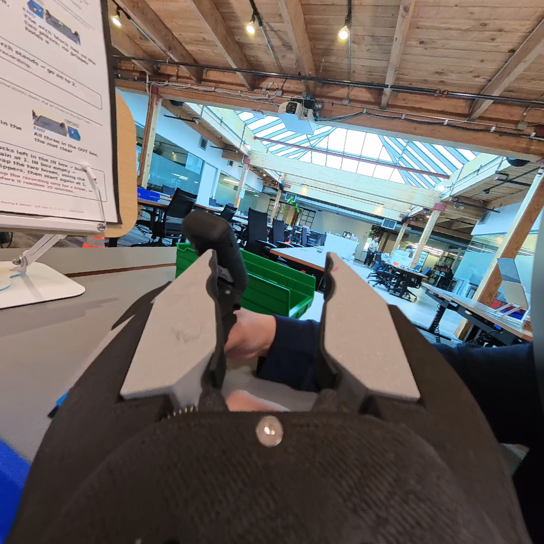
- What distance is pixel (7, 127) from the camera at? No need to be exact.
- 26 cm
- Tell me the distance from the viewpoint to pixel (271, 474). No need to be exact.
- 4 cm
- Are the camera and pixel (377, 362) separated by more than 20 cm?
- no
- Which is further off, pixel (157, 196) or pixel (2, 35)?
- pixel (157, 196)
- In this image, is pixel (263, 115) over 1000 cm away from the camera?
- no
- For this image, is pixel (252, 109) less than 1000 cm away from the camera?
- yes
